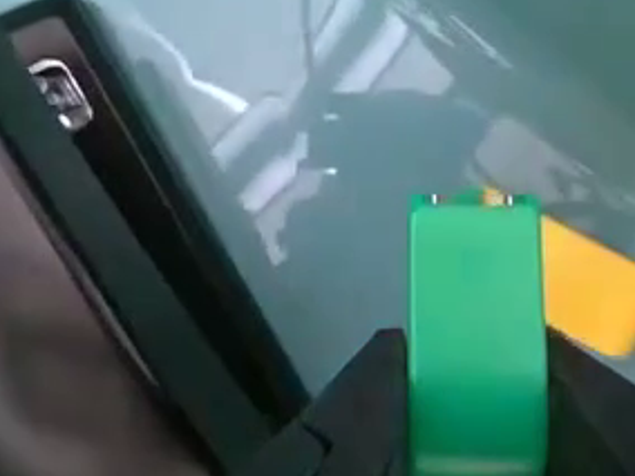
| the spot at pixel (622,16) ↔ the black stapler at pixel (10,244) distance | 11 cm |
| the black stapler at pixel (10,244) depth | 10 cm |
| the spot at pixel (334,242) distance from viewpoint | 15 cm |
| depth at the spot at pixel (220,23) | 14 cm |
